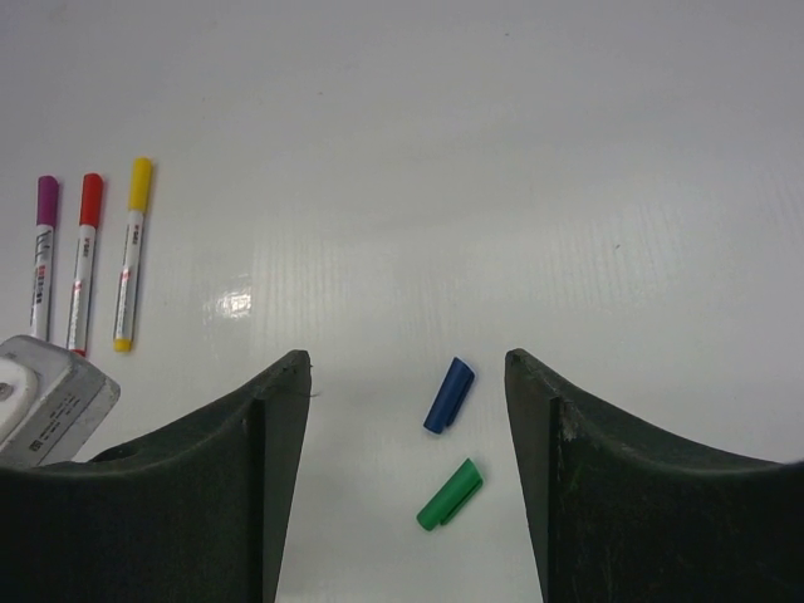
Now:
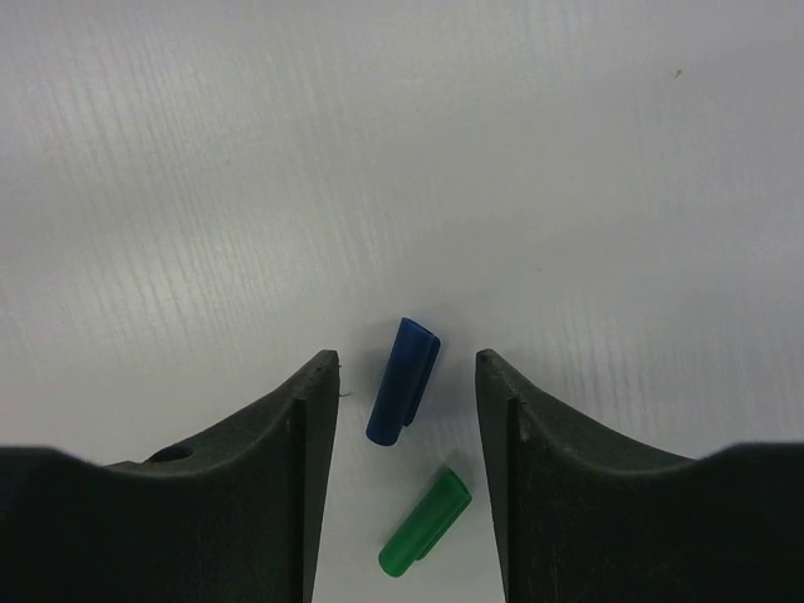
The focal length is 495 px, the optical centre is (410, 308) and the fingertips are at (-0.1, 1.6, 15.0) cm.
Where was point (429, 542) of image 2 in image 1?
[451, 508]
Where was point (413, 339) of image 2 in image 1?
[459, 371]
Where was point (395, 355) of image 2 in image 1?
[447, 380]
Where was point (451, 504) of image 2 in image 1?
[467, 483]
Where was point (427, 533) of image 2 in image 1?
[451, 497]
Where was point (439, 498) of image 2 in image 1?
[462, 474]
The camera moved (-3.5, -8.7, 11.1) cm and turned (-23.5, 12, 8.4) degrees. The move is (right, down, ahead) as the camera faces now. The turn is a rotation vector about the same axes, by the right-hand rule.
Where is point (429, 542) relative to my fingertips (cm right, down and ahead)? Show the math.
Match in image 1: (451, 508)
Lens distortion: small
With the camera's turn undone = (451, 508) rotated by (23.5, -12, -8.4) degrees = (359, 295)
Parallax in y = 295 − 542 = -247 px
Pixels from centre = 295 − 308 = -13 px
Depth = (focal length × move down − pixels from centre × move ahead) ÷ parallax = (495 × (-8.7) − (-13) × 11.1) ÷ (-247) = (-4306.5 − (-144.3)) ÷ (-247) = -4162.2 ÷ (-247) = 16.9 cm
Right of the camera = (x − centre x) × depth ÷ focal length = (429 − 410) × 16.9 ÷ 495 = 0.6 cm
Down from the camera = (y − centre y) × depth ÷ focal length = (542 − 308) × 16.9 ÷ 495 = 8.0 cm
Offset = (right, down, depth) − fingertips = (0.6, 8.0, 16.9) − (-0.1, 1.6, 15.0) = (0.7, 6.4, 1.9) cm
Would the fingertips close on that exact spot? no
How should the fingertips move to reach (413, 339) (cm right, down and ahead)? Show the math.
Match in image 1: (459, 371)
Lens distortion: small
With the camera's turn undone = (459, 371) rotated by (23.5, -12, -8.4) degrees = (347, 163)
Parallax in y = 163 − 339 = -176 px
Pixels from centre = 163 − 308 = -145 px
Depth = (focal length × move down − pixels from centre × move ahead) ÷ parallax = (495 × (-8.7) − (-145) × 11.1) ÷ (-176) = (-4306.5 − (-1609.5)) ÷ (-176) = -2697 ÷ (-176) = 15.3 cm
Right of the camera = (x − centre x) × depth ÷ focal length = (413 − 410) × 15.3 ÷ 495 = 0.1 cm
Down from the camera = (y − centre y) × depth ÷ focal length = (339 − 308) × 15.3 ÷ 495 = 1.0 cm
Offset = (right, down, depth) − fingertips = (0.1, 1.0, 15.3) − (-0.1, 1.6, 15.0) = (0.2, -0.6, 0.3) cm
Would the fingertips close on that exact spot? maybe
